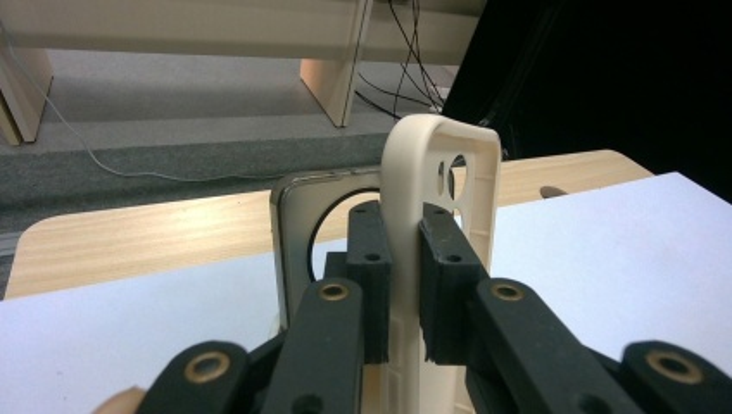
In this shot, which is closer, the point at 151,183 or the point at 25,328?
the point at 25,328

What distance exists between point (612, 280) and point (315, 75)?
5.926 feet

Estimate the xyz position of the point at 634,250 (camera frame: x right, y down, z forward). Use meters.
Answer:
(0.288, 0.048, 0.394)

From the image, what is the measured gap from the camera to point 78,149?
1.341m

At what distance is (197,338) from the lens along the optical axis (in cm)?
23.2

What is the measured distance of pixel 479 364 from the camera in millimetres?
72

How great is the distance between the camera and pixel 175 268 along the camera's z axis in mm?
291

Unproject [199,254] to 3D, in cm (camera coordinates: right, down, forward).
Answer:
(-13.5, 4.0, 30.6)

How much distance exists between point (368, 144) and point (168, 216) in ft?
4.766

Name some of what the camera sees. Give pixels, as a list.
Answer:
- dark ring (313, 238)

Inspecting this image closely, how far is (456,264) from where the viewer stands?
7.7 cm

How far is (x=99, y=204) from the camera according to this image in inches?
46.30

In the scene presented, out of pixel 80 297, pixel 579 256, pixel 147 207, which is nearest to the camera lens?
pixel 80 297

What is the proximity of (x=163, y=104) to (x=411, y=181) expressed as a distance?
1.868m

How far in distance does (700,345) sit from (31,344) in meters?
0.483

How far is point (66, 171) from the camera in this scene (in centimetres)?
125.0

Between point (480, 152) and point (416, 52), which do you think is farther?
point (416, 52)

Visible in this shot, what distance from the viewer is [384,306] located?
8.0cm
